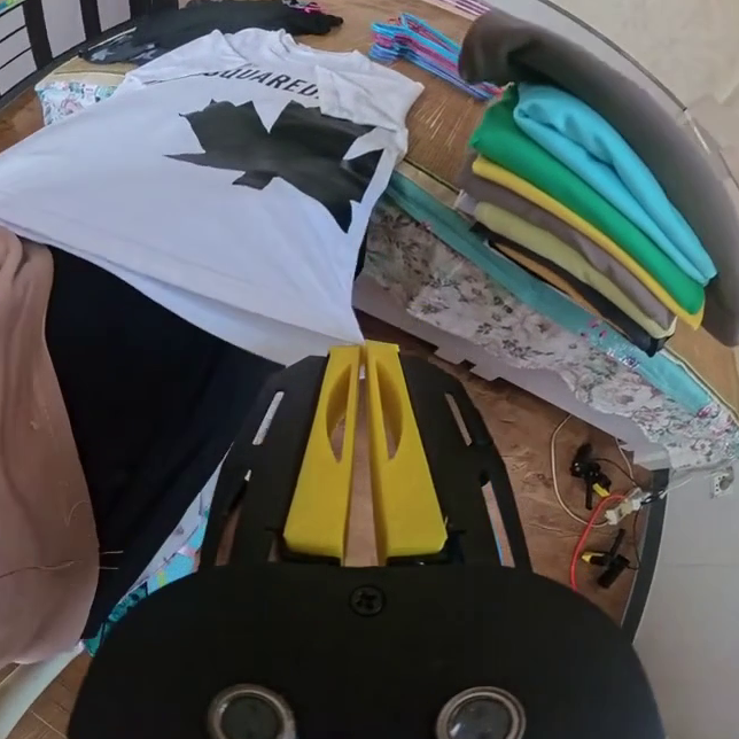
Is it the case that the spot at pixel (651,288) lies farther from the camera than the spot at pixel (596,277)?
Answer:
No
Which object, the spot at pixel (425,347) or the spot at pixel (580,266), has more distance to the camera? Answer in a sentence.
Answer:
In this photo, of the spot at pixel (425,347) and the spot at pixel (580,266), the more distant one is the spot at pixel (425,347).
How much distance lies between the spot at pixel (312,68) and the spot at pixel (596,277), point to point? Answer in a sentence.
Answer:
The spot at pixel (312,68) and the spot at pixel (596,277) sit about 0.589m from each other.
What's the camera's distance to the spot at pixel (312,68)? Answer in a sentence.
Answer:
The estimated depth of the spot at pixel (312,68) from the camera is 0.426m.
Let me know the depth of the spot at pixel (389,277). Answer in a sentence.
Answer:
The distance between the lens and the spot at pixel (389,277) is 0.580m.
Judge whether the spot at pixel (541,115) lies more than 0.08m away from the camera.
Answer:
Yes
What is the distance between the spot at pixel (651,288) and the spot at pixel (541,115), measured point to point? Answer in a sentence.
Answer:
The vector from the spot at pixel (651,288) to the spot at pixel (541,115) has a length of 0.221m.
